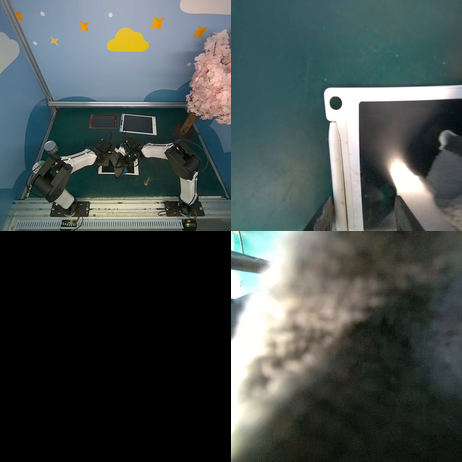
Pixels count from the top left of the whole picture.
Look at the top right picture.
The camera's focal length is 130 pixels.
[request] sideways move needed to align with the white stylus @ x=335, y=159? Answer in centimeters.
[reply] 2.0cm left
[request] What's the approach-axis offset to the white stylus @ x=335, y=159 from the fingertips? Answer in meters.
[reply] about 0.009m
